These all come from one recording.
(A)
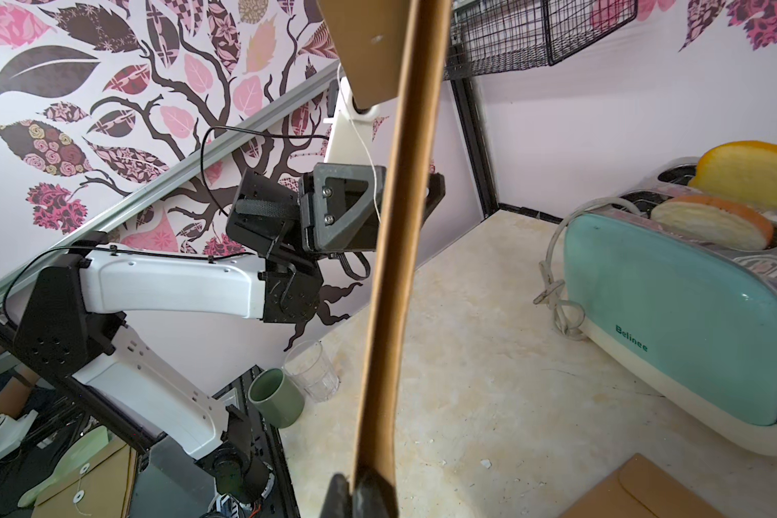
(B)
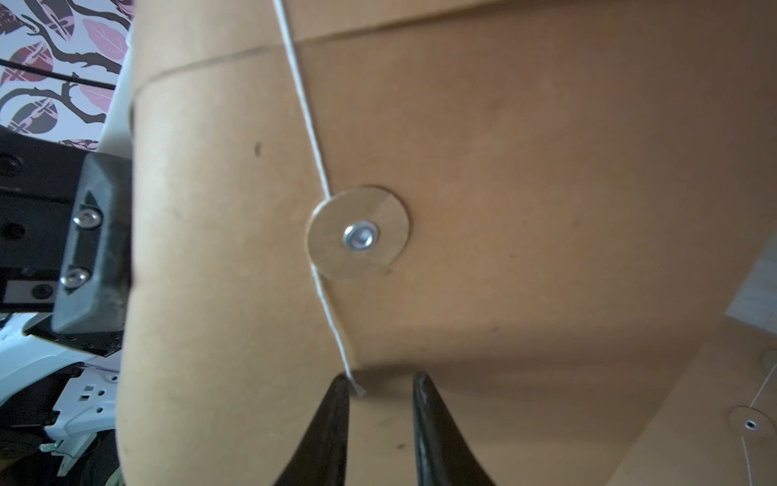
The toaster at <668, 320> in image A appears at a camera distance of 37.3 cm.
